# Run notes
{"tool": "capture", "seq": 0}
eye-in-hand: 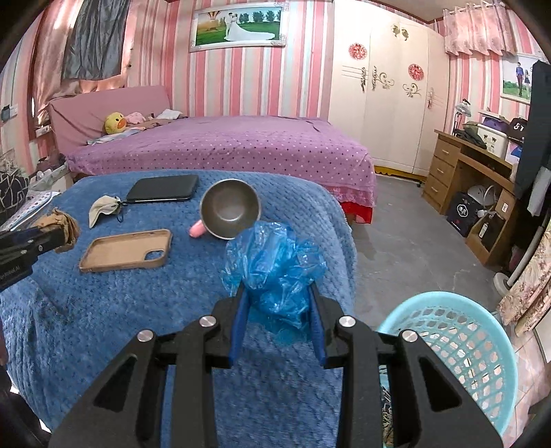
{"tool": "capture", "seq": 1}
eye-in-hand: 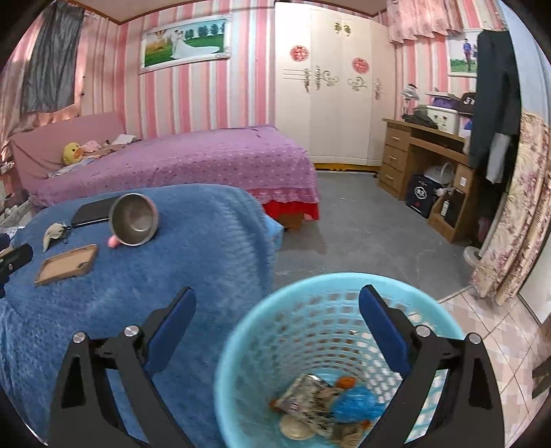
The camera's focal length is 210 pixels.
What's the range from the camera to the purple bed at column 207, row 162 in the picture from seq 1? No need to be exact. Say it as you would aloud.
Nine hundred thirty-three millimetres.
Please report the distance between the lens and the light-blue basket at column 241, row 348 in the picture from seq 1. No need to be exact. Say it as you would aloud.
One hundred sixty-one millimetres.
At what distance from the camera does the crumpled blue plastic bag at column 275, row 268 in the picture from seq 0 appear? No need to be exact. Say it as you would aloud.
One hundred three millimetres.
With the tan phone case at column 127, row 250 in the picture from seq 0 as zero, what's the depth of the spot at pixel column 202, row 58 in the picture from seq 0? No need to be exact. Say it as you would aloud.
One thousand eight hundred seventy-six millimetres.
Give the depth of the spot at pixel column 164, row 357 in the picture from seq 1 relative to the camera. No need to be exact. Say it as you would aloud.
Sixty-seven millimetres.
